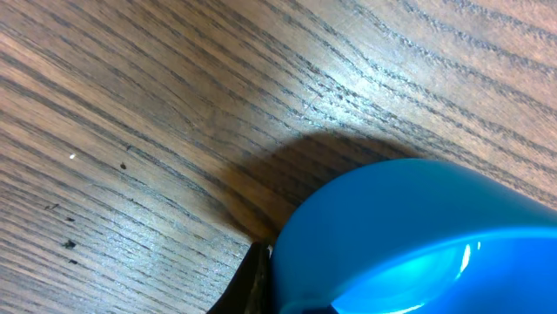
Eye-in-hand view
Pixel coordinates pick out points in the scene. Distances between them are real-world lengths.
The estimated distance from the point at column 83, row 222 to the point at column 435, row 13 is thirteen centimetres.
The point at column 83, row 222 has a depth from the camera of nine centimetres.
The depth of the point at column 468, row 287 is ten centimetres.
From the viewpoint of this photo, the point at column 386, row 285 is ten centimetres away.
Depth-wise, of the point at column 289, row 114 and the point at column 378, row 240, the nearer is the point at column 378, row 240.
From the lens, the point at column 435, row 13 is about eight centimetres away.
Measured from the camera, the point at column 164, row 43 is eight centimetres away.
